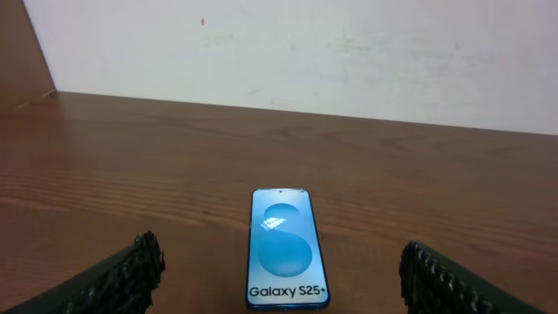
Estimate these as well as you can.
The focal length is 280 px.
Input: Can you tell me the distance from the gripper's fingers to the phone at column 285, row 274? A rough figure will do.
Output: 19cm.
